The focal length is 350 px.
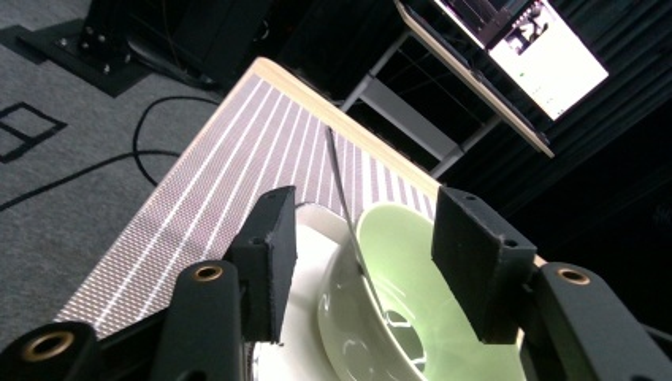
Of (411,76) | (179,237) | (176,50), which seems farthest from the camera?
(411,76)

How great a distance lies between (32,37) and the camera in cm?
111.0

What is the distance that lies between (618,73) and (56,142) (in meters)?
2.852

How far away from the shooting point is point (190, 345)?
4.9cm

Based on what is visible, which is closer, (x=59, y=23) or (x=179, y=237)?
(x=179, y=237)

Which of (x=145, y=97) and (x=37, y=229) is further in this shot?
(x=145, y=97)

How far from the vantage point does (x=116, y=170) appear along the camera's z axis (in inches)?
39.03

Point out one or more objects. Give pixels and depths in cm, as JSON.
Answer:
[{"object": "glossy green ceramic bowl", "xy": [412, 316], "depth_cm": 23.7}]

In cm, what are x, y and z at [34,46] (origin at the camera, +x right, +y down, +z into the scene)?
(-96.5, -46.0, 109.4)

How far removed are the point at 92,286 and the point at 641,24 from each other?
279.9 centimetres

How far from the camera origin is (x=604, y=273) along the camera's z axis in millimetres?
1509

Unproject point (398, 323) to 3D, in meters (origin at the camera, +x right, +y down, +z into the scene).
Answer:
(0.040, 0.084, 0.220)

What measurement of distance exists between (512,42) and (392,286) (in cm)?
197.6

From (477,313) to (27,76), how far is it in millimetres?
1384

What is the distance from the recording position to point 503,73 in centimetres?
190.0

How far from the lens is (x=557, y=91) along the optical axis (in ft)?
6.269

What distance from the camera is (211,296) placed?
5.9cm

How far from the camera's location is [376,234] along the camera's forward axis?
0.705ft
